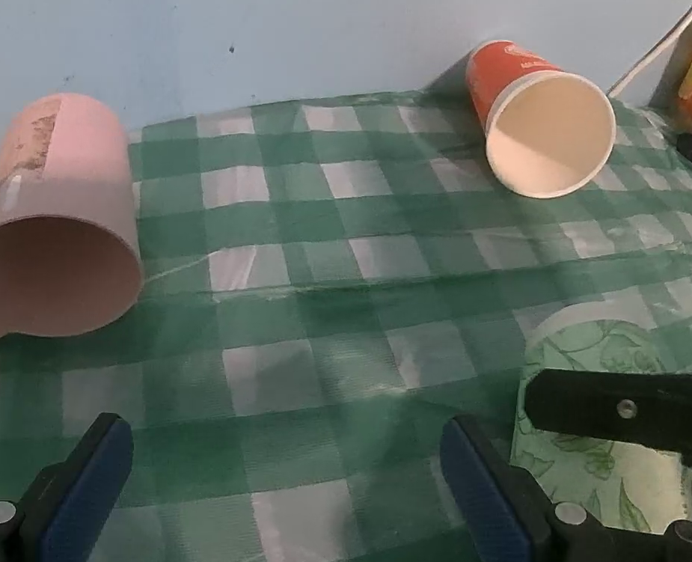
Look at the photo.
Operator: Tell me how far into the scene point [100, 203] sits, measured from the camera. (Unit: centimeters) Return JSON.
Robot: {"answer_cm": 14.4}
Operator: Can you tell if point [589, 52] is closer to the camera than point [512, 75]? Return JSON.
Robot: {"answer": false}
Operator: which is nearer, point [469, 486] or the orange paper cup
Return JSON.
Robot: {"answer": "point [469, 486]"}
